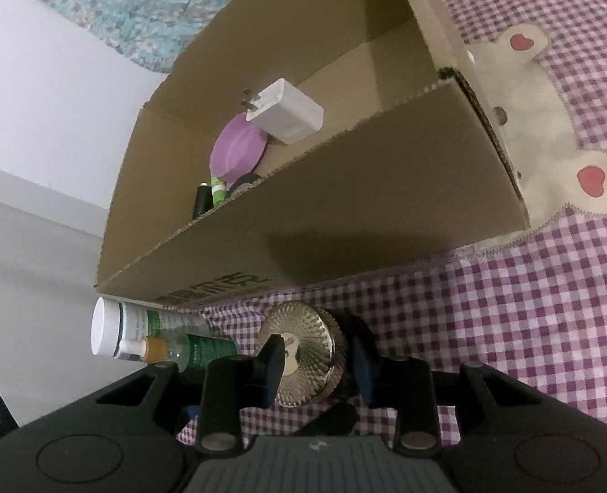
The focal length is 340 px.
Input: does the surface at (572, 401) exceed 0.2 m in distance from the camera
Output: no
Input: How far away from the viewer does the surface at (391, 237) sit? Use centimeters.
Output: 15.7 cm
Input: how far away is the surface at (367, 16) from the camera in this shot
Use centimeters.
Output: 23.2 cm
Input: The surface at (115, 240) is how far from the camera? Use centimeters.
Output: 27.6 cm
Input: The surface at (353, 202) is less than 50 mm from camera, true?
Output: no
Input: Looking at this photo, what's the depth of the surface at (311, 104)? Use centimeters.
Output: 26.3 cm
